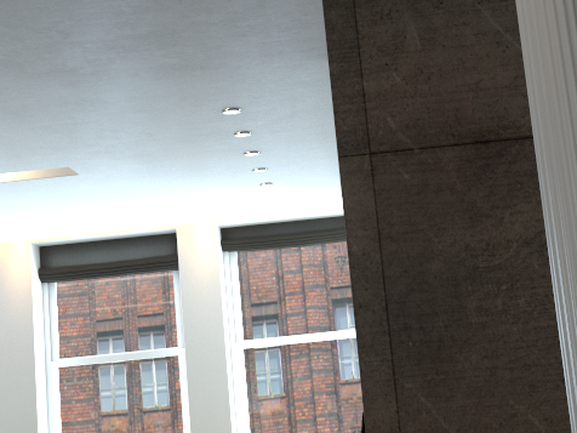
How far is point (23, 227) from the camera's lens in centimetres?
982

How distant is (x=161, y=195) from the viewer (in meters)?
8.93

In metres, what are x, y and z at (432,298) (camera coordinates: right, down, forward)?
(0.45, 0.26, 3.36)

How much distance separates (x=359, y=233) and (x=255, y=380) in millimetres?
7471

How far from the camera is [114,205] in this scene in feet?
30.1

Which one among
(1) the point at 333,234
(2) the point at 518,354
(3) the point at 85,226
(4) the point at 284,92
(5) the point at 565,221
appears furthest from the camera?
(1) the point at 333,234

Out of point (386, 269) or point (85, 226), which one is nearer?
point (386, 269)

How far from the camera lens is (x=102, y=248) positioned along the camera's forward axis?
11.0 m

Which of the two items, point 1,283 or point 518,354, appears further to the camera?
point 1,283

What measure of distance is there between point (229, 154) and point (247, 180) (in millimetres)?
978

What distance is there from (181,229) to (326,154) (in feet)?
10.1

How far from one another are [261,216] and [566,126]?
8484mm

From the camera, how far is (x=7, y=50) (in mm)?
5056

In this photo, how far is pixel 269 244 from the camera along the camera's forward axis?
35.4 feet

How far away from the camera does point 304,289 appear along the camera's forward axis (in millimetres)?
10833

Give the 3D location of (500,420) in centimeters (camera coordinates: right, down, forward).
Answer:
(65, 62, 329)

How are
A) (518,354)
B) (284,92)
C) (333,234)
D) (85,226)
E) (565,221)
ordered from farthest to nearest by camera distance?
(333,234)
(85,226)
(284,92)
(518,354)
(565,221)

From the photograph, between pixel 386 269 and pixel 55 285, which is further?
pixel 55 285

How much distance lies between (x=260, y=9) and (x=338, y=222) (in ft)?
20.2

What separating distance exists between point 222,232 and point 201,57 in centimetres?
558

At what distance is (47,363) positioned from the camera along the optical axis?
35.6 feet

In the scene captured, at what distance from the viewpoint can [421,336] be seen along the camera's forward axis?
11.0ft

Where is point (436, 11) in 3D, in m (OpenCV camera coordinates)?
(0.49, -0.68, 3.50)
